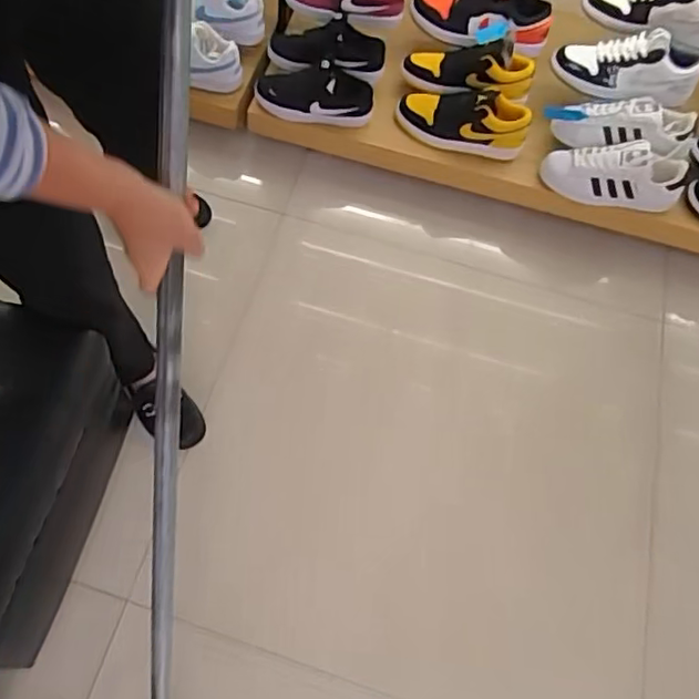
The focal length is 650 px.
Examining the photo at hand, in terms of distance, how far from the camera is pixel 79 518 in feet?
3.054

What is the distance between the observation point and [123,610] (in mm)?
1001

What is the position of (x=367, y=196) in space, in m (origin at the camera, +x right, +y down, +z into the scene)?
(0.037, -0.346, 1.457)

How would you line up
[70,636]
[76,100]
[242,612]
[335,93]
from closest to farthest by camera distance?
[76,100] → [70,636] → [242,612] → [335,93]

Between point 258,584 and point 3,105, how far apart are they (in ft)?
2.927

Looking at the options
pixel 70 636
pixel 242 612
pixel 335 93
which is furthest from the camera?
pixel 335 93

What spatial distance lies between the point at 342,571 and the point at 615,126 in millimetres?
977

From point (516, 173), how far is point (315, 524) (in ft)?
2.670

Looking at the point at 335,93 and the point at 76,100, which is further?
the point at 335,93

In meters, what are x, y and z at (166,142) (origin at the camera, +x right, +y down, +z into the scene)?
(-0.155, -0.176, 0.529)

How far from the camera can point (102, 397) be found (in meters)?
0.883

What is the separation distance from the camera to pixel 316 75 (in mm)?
1266

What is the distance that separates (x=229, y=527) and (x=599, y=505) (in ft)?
2.133

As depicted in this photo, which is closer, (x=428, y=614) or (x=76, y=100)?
(x=76, y=100)

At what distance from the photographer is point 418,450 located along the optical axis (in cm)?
125.1

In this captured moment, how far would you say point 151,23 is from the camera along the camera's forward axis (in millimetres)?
689

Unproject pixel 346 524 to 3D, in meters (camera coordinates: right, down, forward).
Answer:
(-0.009, 0.306, 1.159)

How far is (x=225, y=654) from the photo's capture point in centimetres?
104.2

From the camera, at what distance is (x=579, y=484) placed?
1.227m

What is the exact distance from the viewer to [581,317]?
4.625 ft

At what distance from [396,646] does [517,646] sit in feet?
0.633

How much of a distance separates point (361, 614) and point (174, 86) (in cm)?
88.0

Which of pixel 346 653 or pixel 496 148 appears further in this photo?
pixel 496 148
